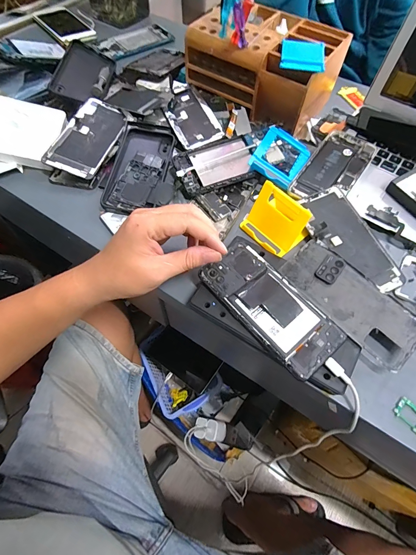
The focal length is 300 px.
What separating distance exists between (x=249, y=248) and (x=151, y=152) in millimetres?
210

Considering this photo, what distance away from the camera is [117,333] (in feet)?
1.854

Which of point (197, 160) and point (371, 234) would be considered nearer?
point (371, 234)

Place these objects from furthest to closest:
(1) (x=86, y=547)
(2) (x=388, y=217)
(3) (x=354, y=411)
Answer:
(2) (x=388, y=217)
(1) (x=86, y=547)
(3) (x=354, y=411)

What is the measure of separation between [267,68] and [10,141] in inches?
15.13

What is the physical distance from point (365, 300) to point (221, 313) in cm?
15.9

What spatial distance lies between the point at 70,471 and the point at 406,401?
45.0 cm

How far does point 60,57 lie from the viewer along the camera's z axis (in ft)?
1.706

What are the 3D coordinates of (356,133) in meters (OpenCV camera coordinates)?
(0.232, -0.225, 0.469)

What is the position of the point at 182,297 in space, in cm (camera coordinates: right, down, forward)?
(-2.9, 2.3, 34.7)

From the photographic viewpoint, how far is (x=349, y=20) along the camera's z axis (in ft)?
2.273

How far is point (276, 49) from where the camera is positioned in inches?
16.77

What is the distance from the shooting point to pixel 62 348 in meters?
0.516

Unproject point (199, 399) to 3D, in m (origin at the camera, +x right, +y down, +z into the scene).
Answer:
(-0.021, 0.286, 0.704)

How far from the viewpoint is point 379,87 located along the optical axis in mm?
480

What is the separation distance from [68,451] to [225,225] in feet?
1.322

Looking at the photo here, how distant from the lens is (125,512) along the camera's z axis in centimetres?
43.0

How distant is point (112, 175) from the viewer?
0.413 meters

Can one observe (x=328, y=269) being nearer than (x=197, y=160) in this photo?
Yes

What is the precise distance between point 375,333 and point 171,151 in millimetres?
358

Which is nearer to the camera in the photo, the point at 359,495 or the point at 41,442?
the point at 41,442

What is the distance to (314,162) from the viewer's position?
43.1 centimetres

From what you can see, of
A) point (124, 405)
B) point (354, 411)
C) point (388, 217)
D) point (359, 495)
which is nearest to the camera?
point (354, 411)
